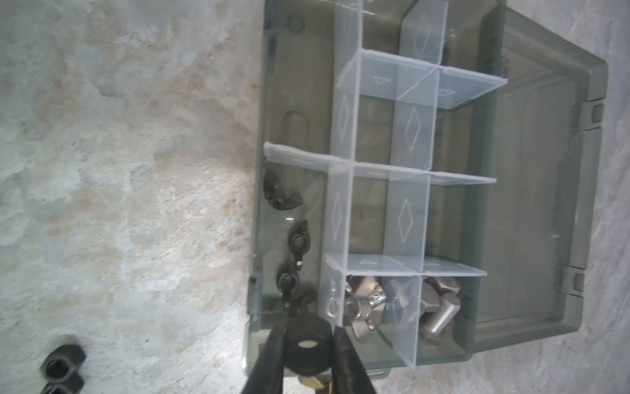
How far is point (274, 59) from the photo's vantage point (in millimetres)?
191

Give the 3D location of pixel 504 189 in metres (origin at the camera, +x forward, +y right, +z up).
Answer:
(0.249, 0.227, 0.021)

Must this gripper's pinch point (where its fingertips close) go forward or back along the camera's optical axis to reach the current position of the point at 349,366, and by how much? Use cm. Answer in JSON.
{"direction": "back", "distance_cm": 2.5}

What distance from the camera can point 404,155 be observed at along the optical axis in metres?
0.196

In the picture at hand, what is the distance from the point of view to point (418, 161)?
17.6 centimetres

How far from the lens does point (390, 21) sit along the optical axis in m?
0.213

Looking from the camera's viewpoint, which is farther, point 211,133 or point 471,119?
point 471,119

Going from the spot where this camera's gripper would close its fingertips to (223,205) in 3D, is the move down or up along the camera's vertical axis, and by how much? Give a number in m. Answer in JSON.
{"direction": "up", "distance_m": 0.053}

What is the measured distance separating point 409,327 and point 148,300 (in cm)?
21.6

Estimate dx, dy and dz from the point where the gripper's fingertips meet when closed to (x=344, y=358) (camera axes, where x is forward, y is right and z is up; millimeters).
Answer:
(-21, 14, 4)

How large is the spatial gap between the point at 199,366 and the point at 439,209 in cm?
27.0

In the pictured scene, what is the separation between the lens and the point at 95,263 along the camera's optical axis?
173mm

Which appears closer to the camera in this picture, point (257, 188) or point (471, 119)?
point (257, 188)

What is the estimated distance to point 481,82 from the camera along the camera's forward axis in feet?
0.574

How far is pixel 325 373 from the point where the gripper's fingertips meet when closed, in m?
0.149

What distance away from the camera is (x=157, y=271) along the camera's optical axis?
0.182 meters

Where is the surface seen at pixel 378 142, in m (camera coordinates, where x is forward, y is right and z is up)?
(0.215, 0.072, 0.061)

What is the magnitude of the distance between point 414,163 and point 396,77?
0.066 metres

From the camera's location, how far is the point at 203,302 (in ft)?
0.627

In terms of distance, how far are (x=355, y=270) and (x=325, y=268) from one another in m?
0.043

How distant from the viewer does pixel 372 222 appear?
0.717 feet

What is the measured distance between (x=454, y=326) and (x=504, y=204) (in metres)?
0.144

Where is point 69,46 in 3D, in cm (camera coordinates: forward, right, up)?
(16.4, -17.5, 11.3)

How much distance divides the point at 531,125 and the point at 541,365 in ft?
0.918

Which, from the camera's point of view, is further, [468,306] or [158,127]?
[468,306]
